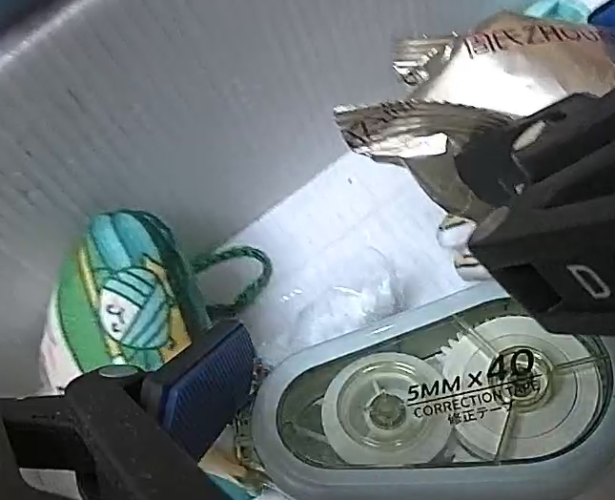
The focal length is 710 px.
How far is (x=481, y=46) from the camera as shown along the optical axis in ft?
0.52

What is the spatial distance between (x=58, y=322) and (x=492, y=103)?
0.410 feet

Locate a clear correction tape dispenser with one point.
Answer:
(451, 421)

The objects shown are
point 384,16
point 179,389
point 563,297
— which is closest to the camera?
point 563,297

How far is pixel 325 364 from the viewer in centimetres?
14.3

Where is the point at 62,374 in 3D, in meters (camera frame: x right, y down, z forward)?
(-0.067, 0.035, 0.185)

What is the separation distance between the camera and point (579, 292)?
0.279 ft

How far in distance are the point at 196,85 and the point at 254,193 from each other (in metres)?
0.05

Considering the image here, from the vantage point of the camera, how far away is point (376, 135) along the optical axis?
0.554 ft

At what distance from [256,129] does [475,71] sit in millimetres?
71

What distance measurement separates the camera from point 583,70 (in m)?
0.15

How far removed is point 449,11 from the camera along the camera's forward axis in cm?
21.3

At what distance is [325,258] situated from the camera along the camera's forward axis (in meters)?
0.23

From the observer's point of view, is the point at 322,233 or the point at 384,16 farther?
the point at 322,233

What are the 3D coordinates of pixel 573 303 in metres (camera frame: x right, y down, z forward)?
(0.034, 0.008, 0.089)

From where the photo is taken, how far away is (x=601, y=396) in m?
0.13

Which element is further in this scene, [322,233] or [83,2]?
[322,233]

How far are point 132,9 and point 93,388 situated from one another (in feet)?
0.29
